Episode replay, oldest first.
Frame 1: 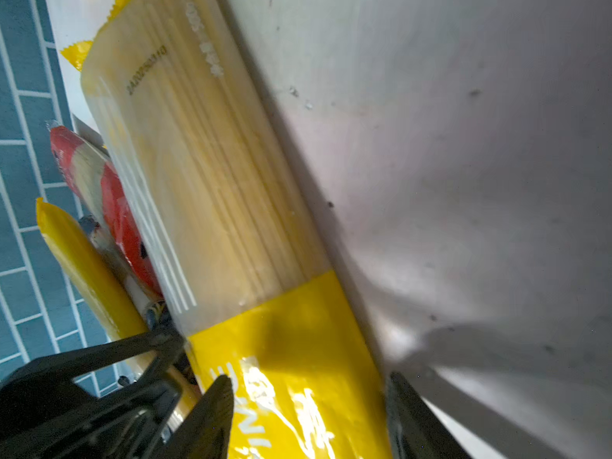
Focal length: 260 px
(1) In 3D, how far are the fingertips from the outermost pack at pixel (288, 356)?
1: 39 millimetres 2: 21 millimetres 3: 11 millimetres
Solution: 3
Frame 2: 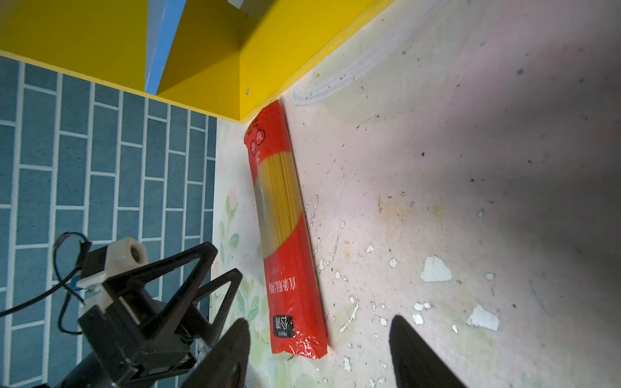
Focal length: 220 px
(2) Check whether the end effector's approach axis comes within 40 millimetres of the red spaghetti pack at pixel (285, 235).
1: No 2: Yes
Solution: 1
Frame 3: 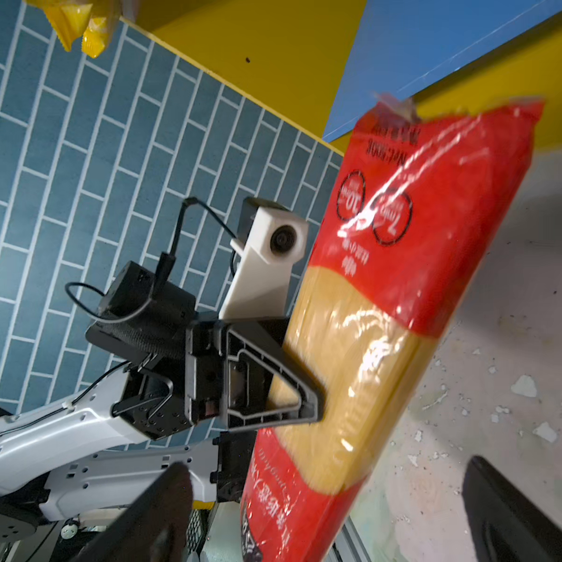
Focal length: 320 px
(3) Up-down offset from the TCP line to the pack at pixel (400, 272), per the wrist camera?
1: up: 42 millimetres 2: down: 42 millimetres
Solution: 1
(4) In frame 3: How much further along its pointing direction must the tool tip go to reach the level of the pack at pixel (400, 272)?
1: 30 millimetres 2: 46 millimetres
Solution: 2
